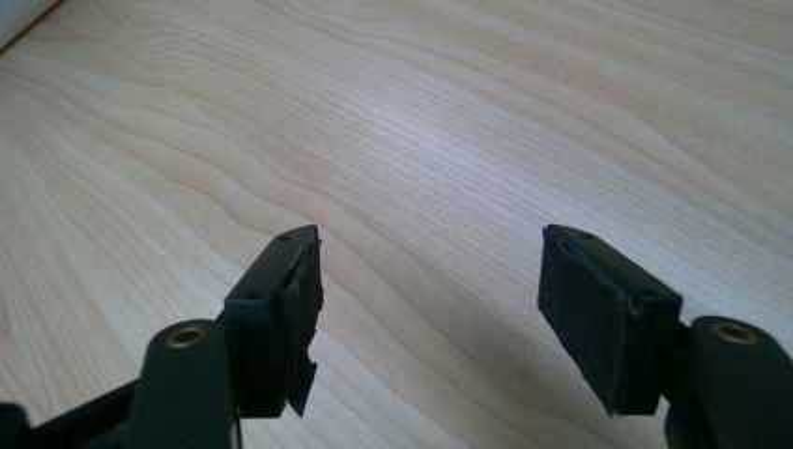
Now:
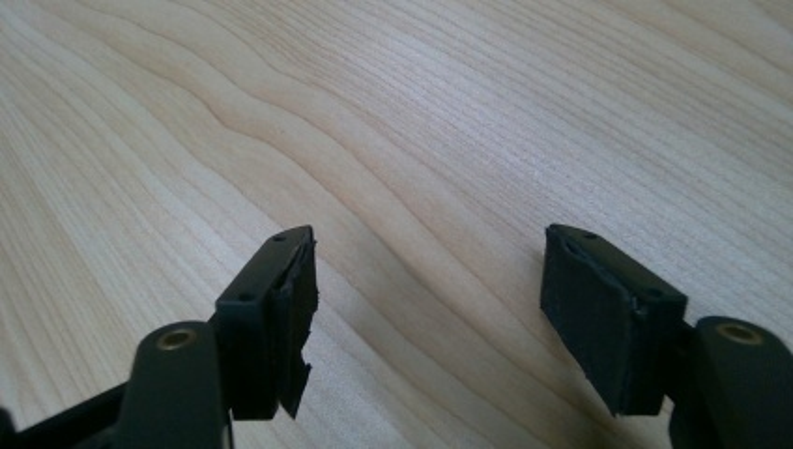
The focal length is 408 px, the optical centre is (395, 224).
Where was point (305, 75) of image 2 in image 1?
[304, 180]
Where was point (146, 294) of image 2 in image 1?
hidden
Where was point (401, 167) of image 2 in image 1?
[383, 251]
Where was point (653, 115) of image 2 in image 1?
[573, 200]
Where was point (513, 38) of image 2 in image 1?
[464, 145]
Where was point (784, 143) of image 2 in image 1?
[668, 217]
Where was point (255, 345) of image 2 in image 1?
on the gripper
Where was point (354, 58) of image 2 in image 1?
[342, 166]
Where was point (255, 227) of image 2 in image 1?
hidden
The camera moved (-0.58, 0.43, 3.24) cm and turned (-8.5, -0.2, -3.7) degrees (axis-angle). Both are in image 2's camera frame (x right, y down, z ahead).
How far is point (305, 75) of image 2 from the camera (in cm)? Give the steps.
Same point in image 1: (304, 180)
Lens distortion: small
Without the rotation = (304, 180) rotated by (8.5, 0.2, 3.7) degrees = (308, 111)
Shift in y = 111 - 75 = 36 px
Pixels from centre = 111 - 224 = -113 px
Depth = (focal length · move down - pixels from centre · move ahead) / shift = (408 · 0.43 - (-113) · 3.24) / 36 = (175.44 - (-366.12)) / 36 = 541.56 / 36 = 15.0 cm
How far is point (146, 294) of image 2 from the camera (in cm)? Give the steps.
Same point in image 1: hidden, so can't triangulate
Depth by eye ≈ 13.4 cm
